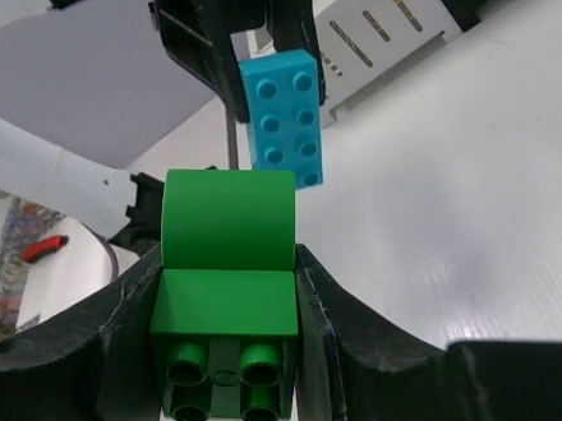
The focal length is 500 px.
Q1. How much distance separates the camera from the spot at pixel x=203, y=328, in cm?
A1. Around 10.6 centimeters.

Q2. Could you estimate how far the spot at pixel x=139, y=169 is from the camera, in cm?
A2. About 89.0 centimeters.

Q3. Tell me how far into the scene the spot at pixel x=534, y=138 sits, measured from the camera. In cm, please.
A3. Roughly 43.6 centimeters from the viewpoint.

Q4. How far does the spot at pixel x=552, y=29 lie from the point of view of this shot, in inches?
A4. The spot at pixel x=552, y=29 sits about 18.4 inches away.

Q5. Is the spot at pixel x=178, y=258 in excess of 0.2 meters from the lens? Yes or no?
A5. no

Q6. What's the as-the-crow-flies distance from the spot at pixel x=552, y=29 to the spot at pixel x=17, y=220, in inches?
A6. ~98.7 inches

